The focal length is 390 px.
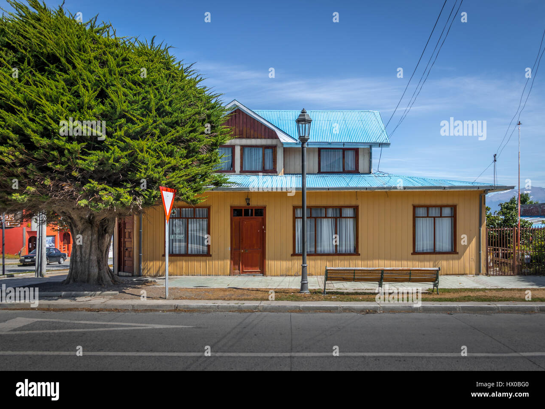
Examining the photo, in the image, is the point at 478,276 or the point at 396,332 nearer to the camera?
the point at 396,332

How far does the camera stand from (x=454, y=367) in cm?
562

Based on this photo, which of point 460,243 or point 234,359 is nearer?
point 234,359

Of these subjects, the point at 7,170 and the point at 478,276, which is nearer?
the point at 7,170

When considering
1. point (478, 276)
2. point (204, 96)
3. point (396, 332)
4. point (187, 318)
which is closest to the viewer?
point (396, 332)

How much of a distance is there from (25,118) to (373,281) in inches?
392

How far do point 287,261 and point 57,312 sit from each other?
8.35m

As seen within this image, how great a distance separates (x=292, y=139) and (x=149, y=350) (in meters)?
11.8

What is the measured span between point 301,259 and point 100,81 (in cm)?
950

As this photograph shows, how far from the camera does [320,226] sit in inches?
624

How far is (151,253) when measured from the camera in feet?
52.1

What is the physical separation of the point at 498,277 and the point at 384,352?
10.9 meters

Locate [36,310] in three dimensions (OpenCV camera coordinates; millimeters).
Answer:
(-5949, 2673, 9865)

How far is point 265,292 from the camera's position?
1172 cm

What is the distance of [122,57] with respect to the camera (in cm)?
1045

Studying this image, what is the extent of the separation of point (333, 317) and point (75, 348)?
5.40 meters

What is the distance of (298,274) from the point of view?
617 inches

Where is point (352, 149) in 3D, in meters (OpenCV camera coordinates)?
(3.59, -2.48, 17.53)

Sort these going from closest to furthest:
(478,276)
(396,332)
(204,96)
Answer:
(396,332) → (204,96) → (478,276)

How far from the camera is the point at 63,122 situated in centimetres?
930

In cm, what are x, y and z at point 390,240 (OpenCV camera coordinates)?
(471, 144, 1560)

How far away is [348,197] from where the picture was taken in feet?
51.3
